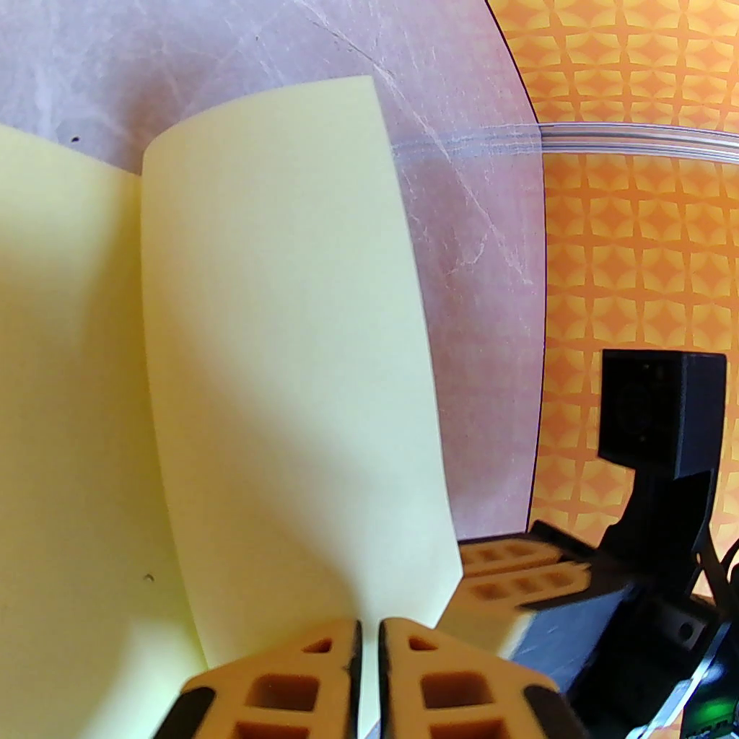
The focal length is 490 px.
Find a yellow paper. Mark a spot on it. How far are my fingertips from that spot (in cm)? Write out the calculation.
Where the fingertips would meet: pixel (331, 611), depth ~ 9.2 cm
Yellow paper: pixel (295, 411), depth ~ 7.8 cm
Forward = object depth - fingertip depth = 7.8 - 9.2 = -1.4 cm
Right of the fingertips ~ -0.5 cm
Down from the fingertips ~ -4.2 cm
Total distance = sqrt(forward**2 + right**2 + down**2) = sqrt((-1.4)**2 + (-0.5)**2 + (-4.2)**2) = 4.5 cm
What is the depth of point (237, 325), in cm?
7.4
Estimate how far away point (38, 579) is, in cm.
6.6
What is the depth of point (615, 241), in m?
0.585
